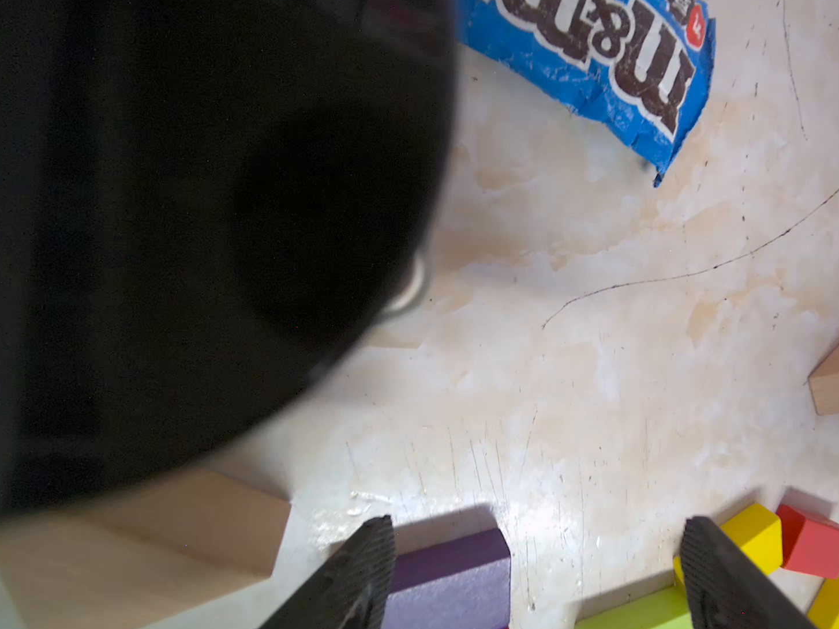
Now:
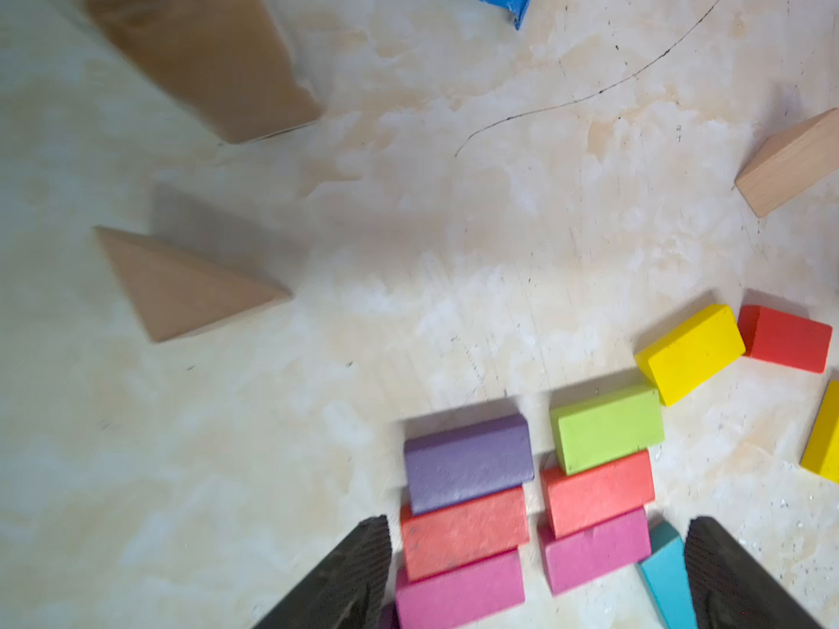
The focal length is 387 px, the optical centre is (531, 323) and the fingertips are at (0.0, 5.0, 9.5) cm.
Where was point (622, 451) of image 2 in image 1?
out of view
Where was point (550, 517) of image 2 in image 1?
out of view
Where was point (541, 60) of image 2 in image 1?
[665, 221]
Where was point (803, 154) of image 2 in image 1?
out of view
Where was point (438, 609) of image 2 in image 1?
out of view
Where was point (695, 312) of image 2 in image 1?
[740, 511]
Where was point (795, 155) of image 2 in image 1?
out of view
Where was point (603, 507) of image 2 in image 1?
out of view
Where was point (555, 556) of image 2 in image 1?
out of view
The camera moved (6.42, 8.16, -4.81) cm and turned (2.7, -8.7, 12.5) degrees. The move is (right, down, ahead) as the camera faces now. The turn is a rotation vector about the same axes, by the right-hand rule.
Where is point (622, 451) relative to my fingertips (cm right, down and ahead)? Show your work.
In image 1: out of view, so can't triangulate
Estimated depth ≈ 20.9 cm
Right of the camera ≈ 5.0 cm
Down from the camera ≈ 6.5 cm
From the fingertips = (right, down, depth) - fingertips = (5.0, 6.5, 20.9) - (0.0, 5.0, 9.5) = (5.0, 1.5, 11.4) cm
Would closing now pinch that exact spot? no
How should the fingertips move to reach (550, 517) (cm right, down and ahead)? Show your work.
In image 1: out of view, so can't triangulate
Estimated depth ≈ 20.5 cm
Right of the camera ≈ 1.0 cm
Down from the camera ≈ 9.6 cm
From the fingertips = (right, down, depth) - fingertips = (1.0, 9.6, 20.5) - (0.0, 5.0, 9.5) = (1.0, 4.6, 11.0) cm
Would closing now pinch that exact spot? no
